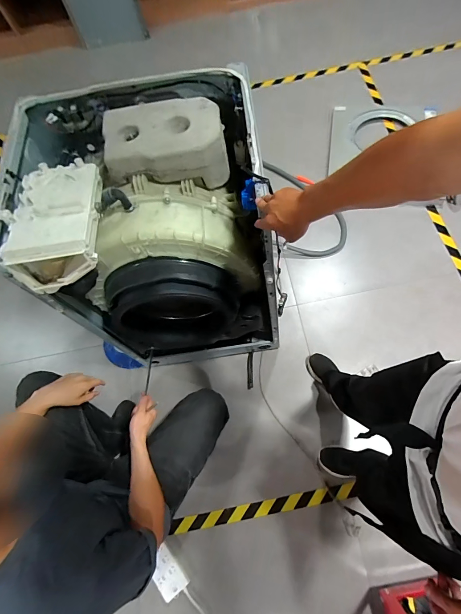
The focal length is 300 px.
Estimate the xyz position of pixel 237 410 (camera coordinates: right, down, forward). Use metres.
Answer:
(0.035, 0.430, 1.198)

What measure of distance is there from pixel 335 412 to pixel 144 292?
0.84 m

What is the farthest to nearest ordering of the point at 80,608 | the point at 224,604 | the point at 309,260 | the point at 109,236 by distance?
the point at 309,260
the point at 224,604
the point at 109,236
the point at 80,608

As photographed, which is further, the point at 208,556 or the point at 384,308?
the point at 384,308

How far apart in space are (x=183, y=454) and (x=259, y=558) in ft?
1.71

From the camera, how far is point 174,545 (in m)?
1.01

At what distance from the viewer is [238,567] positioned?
0.98 m

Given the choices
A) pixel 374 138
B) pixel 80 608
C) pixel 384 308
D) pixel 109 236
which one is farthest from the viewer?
pixel 374 138

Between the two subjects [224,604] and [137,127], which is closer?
[137,127]

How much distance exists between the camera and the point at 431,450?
14.04 inches

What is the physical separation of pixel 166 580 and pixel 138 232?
1117mm

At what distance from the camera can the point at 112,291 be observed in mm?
814

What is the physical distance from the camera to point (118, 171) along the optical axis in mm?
766

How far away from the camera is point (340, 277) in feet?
4.58

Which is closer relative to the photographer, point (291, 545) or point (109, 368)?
point (291, 545)

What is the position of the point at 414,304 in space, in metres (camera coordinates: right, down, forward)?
(0.822, -0.007, 1.270)

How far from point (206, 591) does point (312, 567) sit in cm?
37.6

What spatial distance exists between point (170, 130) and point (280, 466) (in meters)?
1.12

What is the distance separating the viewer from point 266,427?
1.16 metres

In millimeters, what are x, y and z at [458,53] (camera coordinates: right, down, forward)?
(1390, -1516, 1879)

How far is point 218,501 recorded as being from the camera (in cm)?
106.9

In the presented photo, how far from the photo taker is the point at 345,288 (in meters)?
1.39

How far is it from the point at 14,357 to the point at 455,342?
2050 millimetres
